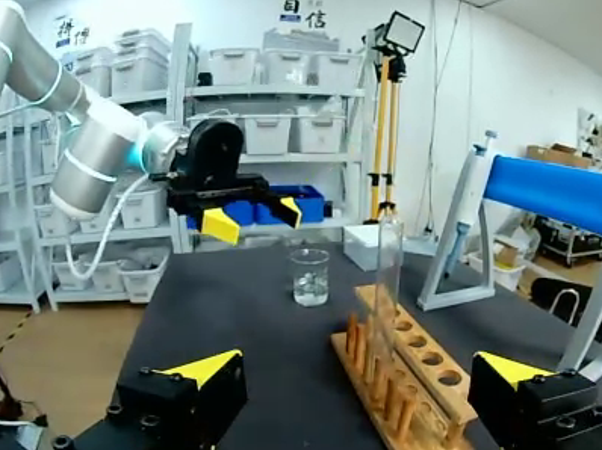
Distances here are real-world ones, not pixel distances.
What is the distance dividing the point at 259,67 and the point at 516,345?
6.333 ft

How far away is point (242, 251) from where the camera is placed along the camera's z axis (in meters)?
0.811

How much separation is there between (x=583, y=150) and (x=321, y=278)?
4525 mm

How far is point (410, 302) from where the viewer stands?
523 mm

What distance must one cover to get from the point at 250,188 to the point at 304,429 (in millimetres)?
300

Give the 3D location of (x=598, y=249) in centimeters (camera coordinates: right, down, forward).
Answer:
(323.6, 22.8, 237.1)

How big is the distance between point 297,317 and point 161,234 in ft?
5.405

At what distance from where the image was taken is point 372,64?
1.859 meters

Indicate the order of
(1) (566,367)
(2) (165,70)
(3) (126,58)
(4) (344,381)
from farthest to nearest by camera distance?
(2) (165,70) > (3) (126,58) > (4) (344,381) > (1) (566,367)

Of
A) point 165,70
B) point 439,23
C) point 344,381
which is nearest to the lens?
point 344,381

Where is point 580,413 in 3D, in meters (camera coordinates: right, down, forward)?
(0.070, 0.050, 0.048)

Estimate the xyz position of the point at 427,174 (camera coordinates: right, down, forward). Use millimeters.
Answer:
(1102, -463, 2645)

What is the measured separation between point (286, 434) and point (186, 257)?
0.589 meters

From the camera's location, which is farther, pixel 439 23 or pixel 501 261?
pixel 439 23

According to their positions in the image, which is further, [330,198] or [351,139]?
[330,198]

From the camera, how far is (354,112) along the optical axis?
2.175m

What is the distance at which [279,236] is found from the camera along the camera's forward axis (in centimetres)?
237.5

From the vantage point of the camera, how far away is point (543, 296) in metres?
0.953

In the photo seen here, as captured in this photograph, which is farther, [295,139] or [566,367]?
[295,139]

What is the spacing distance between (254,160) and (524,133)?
2.869m

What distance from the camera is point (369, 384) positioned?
1.026ft

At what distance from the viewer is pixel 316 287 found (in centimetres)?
52.3

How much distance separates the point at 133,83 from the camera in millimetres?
1633
